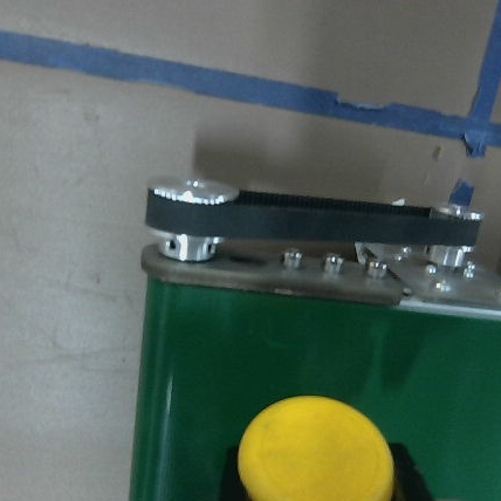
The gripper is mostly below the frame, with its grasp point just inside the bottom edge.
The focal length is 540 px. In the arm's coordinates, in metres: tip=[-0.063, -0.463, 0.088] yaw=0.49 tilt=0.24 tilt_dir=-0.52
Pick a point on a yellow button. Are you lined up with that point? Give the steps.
Yellow button: at (314, 459)
Going straight down, the gripper lands at: (314, 477)
Error right in the image: about -0.003 m
Error up in the image: about 0.020 m
Image right, in the arm's axes = (cos(yaw), sin(yaw)) = (cos(0.49), sin(0.49)) = (0.882, 0.471)
Image up, in the arm's axes = (-sin(yaw), cos(yaw)) = (-0.471, 0.882)
Move = error right * image right + error up * image up = -0.003 * (0.882, 0.471) + 0.020 * (-0.471, 0.882) = (-0.012, 0.016) m
Goal = tip + move = (-0.063, -0.463) + (-0.012, 0.016) = (-0.075, -0.447) m
Length of the move = sqrt((-0.012)^2 + 0.016^2) = 0.02000 m
Lined up (within 0.02 m)? 0.02000 >= 0.02, so no
